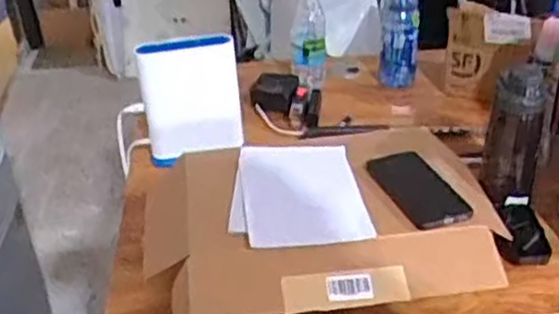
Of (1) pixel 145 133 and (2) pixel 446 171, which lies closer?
(2) pixel 446 171

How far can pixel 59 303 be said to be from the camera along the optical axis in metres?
1.853

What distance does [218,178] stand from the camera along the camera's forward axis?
39.84 inches

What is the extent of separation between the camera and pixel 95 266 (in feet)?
6.476

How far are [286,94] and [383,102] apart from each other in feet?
0.530

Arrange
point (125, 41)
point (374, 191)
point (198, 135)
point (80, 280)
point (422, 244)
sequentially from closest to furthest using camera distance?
point (422, 244)
point (374, 191)
point (198, 135)
point (80, 280)
point (125, 41)

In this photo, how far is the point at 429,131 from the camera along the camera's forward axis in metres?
1.144

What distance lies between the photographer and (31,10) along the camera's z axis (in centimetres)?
255.2

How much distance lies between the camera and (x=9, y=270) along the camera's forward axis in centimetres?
151.7

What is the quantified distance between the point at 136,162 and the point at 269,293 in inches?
17.47

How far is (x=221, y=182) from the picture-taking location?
1.005 meters

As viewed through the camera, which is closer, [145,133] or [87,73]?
[145,133]

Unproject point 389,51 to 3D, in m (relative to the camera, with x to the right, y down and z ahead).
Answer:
(0.192, -0.184, 1.265)

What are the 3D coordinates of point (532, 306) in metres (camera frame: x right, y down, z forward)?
(0.314, 0.185, 0.908)

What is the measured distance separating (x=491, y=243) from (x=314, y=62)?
0.480 m

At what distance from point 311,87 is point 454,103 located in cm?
24.4

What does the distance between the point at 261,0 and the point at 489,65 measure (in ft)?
3.096

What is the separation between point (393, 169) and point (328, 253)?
190 mm

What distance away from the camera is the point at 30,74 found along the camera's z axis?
7.745ft

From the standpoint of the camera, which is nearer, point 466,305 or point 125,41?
point 466,305

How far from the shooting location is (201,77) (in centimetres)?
106.9

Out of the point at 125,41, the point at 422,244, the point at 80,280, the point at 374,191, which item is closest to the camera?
the point at 422,244

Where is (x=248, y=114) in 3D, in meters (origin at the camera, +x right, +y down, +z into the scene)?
(-0.049, -0.069, 1.176)
